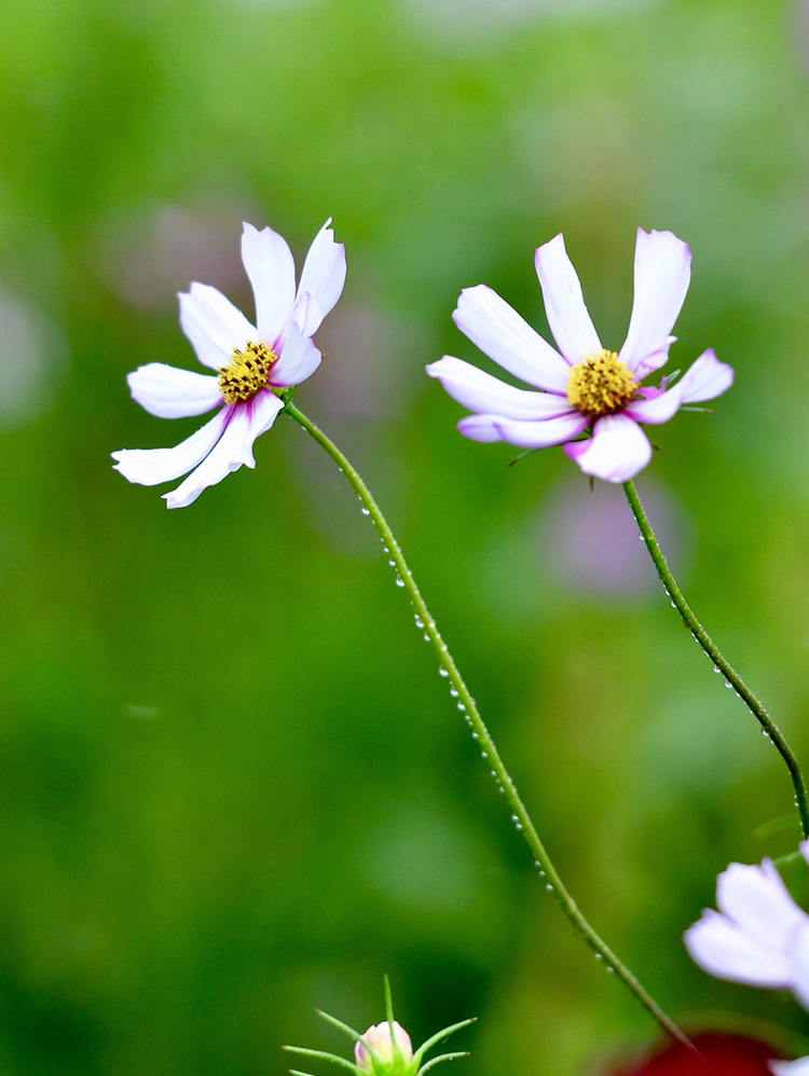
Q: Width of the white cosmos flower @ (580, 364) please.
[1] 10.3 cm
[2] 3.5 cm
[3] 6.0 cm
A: 3
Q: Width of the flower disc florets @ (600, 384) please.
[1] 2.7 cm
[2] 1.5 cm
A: 2
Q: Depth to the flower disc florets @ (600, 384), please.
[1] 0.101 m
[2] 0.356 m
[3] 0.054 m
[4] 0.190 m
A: 2
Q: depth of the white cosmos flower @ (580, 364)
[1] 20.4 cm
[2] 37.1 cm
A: 2
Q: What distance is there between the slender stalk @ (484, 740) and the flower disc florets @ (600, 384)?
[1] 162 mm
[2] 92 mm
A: 2
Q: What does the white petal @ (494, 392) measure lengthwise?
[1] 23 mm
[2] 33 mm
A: 2
